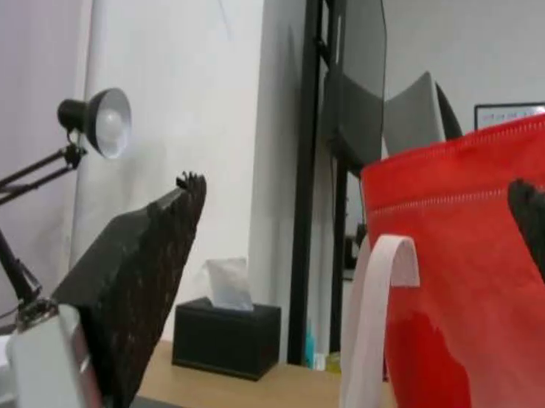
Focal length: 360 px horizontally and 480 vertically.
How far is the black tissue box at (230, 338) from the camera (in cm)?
76.1
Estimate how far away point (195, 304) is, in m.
0.788
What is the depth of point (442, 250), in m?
0.196
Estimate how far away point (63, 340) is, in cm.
6.2
